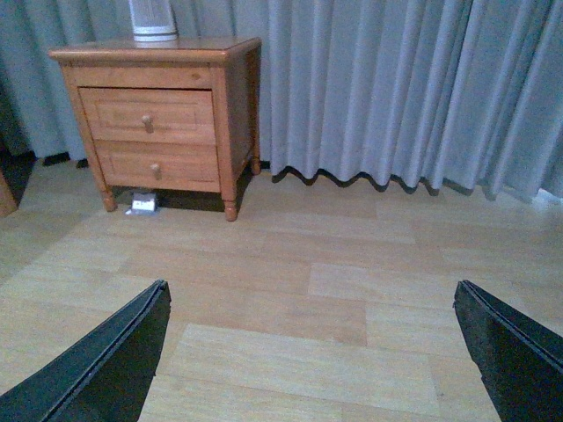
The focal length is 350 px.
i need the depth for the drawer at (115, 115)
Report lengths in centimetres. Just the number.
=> 95.4
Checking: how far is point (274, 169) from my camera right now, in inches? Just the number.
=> 51.7
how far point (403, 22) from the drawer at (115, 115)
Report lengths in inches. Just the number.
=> 33.6
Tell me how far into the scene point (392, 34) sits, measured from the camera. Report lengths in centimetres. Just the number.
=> 102.3
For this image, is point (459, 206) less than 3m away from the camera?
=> Yes.
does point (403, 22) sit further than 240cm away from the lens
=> No.
